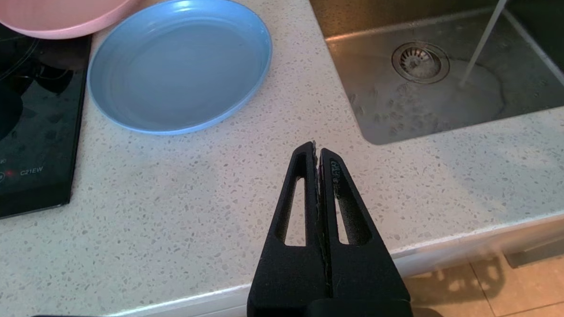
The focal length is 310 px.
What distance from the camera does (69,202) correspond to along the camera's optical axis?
0.954ft

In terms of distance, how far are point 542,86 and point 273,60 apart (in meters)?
0.54

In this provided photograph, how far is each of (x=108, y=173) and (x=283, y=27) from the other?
26.2cm

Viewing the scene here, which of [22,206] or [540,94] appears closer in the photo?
[22,206]

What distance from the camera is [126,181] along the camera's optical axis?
0.30m

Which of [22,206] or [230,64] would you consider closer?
[22,206]

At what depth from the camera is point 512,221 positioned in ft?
0.83

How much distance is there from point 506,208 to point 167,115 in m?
0.34

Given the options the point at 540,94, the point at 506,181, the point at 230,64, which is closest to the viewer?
the point at 506,181

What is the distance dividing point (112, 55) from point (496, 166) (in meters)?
0.43

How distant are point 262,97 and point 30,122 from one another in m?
0.26

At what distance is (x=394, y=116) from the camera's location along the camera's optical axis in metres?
0.55

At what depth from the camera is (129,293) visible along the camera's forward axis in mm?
248

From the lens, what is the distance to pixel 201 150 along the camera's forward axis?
1.021 feet

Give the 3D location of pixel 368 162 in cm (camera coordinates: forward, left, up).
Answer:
(29.0, -8.2, -0.4)

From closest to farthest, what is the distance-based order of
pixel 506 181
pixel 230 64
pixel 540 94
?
pixel 506 181 < pixel 230 64 < pixel 540 94

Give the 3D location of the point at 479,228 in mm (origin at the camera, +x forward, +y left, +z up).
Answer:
(253, -165, -59)

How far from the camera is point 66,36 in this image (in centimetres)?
38.7

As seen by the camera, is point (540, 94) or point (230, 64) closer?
point (230, 64)

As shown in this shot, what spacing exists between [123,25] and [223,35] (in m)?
0.13

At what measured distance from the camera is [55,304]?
0.25 meters

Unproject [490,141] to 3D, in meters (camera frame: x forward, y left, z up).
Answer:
(0.286, -0.195, 0.016)

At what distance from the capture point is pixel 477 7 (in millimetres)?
678
